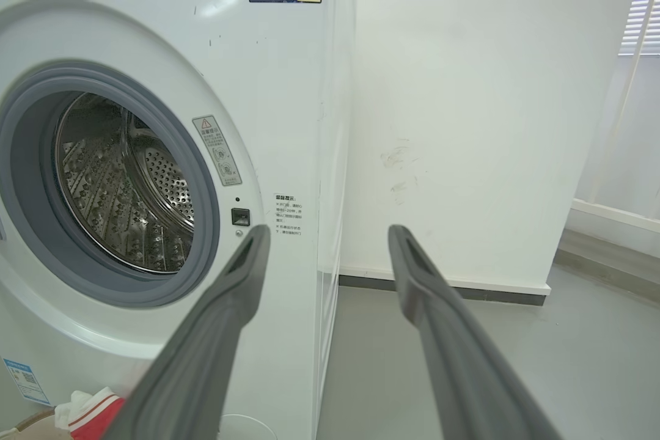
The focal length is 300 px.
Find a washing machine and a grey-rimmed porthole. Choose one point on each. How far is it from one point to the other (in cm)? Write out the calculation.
Washing machine: at (213, 147), depth ≈ 34.5 cm
Grey-rimmed porthole: at (104, 182), depth ≈ 70.9 cm
Gap across the image ≈ 39.6 cm
Depth gap = 70.9 - 34.5 = 36.4 cm
Total distance = √(gap across the image² + depth gap²) = √(39.6² + 36.4²) = 53.8 cm
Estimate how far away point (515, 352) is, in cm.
79.8
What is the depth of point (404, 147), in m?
0.902
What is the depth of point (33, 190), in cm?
44.8
